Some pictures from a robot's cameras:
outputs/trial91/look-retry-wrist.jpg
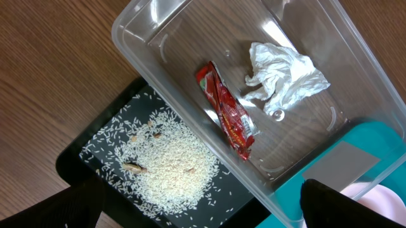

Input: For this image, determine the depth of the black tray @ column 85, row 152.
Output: Estimated at 304 mm.
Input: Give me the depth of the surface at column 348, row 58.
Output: Approximately 272 mm.
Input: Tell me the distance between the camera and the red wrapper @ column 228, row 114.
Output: Approximately 276 mm.
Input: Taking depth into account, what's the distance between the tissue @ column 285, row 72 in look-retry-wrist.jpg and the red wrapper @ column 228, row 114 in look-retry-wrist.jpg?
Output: About 87 mm apart.
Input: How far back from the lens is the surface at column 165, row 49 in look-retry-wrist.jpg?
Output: The surface at column 165, row 49 in look-retry-wrist.jpg sits about 283 mm away.
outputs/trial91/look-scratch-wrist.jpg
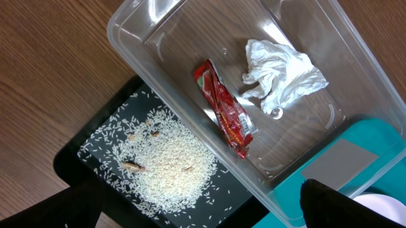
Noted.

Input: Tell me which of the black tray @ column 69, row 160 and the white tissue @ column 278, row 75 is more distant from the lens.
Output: It's the black tray.
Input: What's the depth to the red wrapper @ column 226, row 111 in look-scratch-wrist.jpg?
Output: It's roughly 285 mm from the lens.
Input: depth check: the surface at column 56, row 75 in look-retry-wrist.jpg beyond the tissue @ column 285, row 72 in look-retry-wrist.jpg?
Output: Yep.
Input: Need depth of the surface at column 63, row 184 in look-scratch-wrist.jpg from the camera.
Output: Roughly 320 mm.
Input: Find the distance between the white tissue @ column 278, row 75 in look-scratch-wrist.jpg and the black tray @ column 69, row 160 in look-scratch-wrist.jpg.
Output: approx 310 mm
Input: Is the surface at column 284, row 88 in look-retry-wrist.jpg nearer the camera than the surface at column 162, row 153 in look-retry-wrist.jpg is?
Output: Yep.
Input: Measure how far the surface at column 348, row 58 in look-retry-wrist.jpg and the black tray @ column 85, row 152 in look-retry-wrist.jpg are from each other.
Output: Close to 393 mm.
